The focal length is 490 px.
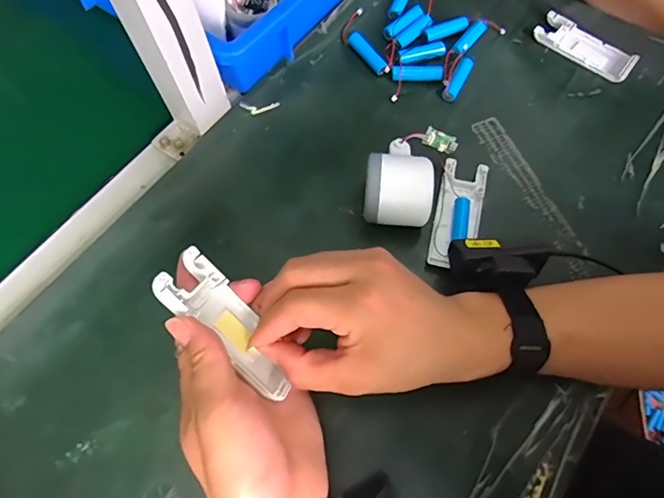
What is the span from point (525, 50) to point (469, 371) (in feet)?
1.21

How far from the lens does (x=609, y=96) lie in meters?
0.47

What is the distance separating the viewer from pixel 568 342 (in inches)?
12.43

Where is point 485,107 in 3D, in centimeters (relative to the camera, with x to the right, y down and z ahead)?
(15.5, -14.3, 46.9)

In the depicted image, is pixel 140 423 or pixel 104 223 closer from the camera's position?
pixel 140 423

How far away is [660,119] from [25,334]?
0.60 meters

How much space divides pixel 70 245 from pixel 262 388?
232 millimetres

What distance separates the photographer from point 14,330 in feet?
1.29

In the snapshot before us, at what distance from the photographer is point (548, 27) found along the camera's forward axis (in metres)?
0.50

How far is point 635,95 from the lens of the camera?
1.554ft

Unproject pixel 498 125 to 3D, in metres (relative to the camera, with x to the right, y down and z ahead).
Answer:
(0.163, -0.122, 0.457)

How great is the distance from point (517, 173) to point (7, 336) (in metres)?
0.44

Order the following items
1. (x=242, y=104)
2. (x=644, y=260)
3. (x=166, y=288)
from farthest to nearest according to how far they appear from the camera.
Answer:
(x=242, y=104), (x=644, y=260), (x=166, y=288)

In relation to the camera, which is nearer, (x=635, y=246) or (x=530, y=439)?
(x=530, y=439)

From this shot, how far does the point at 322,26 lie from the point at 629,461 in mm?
539

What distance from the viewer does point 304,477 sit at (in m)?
0.28

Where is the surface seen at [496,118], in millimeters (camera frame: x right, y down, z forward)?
(163, -129, 459)

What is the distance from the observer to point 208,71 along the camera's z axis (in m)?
0.40

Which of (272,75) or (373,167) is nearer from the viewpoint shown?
(373,167)

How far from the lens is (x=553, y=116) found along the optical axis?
0.46 m

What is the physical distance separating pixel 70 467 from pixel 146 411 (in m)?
0.06

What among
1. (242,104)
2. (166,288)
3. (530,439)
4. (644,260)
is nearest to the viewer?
(166,288)

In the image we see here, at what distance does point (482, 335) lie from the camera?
0.30 meters
